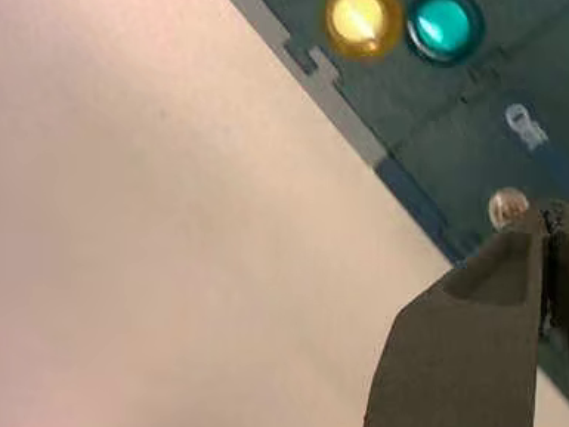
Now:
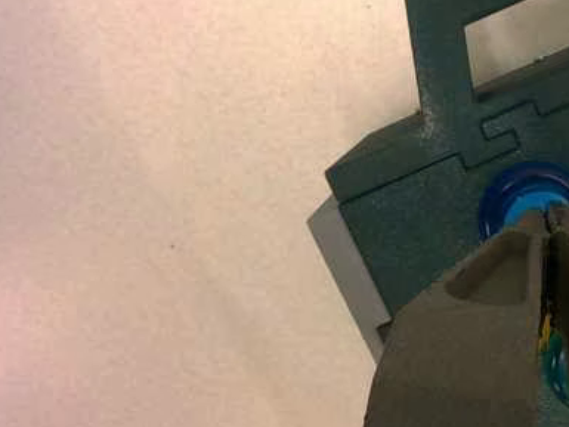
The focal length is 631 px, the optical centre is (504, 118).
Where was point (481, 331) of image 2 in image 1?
on the gripper
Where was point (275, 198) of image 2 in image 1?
[228, 58]
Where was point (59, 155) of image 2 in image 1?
[64, 69]
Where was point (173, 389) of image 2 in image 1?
[189, 229]
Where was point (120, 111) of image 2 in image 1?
[100, 24]
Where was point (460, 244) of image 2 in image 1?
out of view
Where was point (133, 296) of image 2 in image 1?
[142, 162]
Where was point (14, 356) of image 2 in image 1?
[65, 234]
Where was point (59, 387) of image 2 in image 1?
[104, 250]
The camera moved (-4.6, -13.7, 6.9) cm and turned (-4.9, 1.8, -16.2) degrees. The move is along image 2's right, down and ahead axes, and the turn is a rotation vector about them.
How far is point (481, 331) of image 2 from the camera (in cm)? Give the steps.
Same point in image 1: it moves with the camera, so can't triangulate
Estimated depth ≈ 7.9 cm
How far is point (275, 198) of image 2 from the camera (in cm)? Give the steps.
Same point in image 1: (228, 58)
Lens distortion: small
With the camera's turn undone = (228, 58) rotated by (4.9, -1.8, 16.2) degrees = (236, -78)
Shift in y = -78 - 198 = -276 px
Pixels from centre = -78 - 118 = -196 px
Depth = (focal length × move down - pixels from centre × move ahead) / shift = (631 × (-13.7) - (-196) × 6.9) / (-276) = (-8644.7 - (-1352.4)) / (-276) = -7292.3 / (-276) = 26.4 cm
